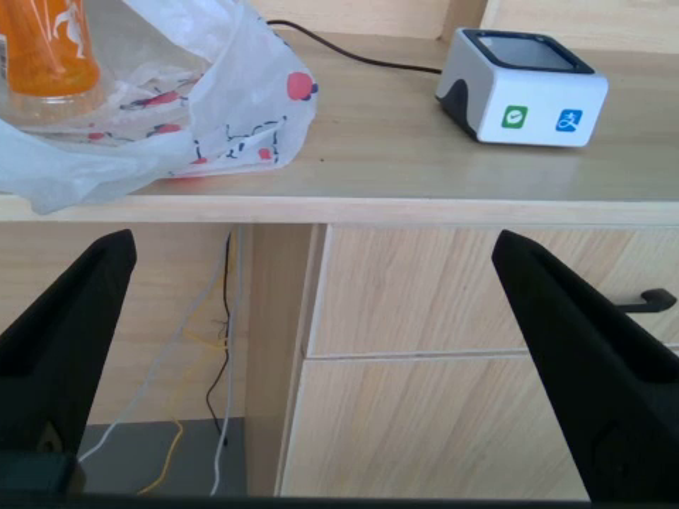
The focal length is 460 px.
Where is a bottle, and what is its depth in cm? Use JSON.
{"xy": [50, 65], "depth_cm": 32.8}
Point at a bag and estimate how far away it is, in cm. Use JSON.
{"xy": [207, 112], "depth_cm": 27.4}
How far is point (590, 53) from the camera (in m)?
0.629
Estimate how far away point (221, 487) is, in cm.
101.5
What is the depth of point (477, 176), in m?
0.318
